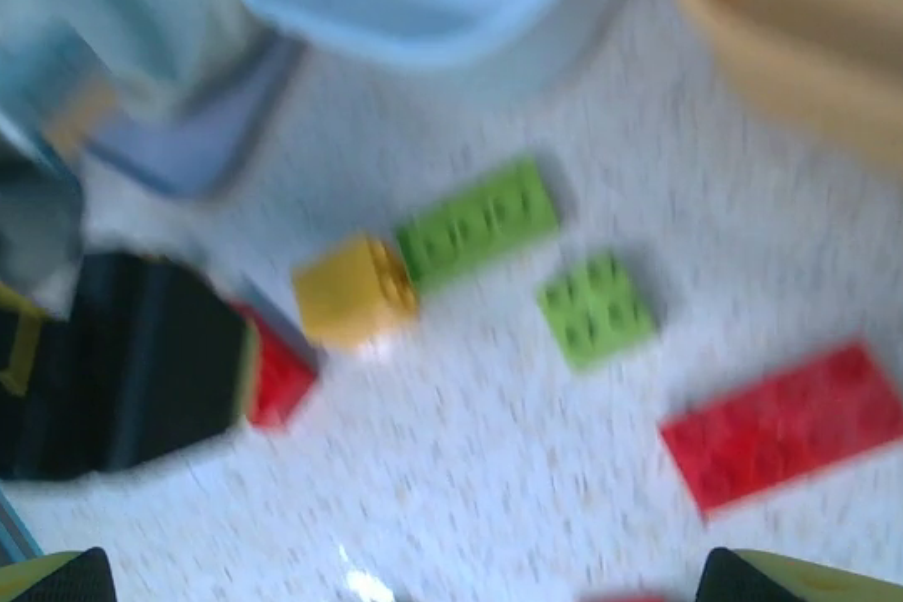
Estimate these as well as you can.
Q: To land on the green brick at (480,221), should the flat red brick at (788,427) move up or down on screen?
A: Up
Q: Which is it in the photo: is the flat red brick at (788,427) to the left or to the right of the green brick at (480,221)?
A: Right
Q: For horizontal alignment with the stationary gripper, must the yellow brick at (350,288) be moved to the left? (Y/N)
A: N
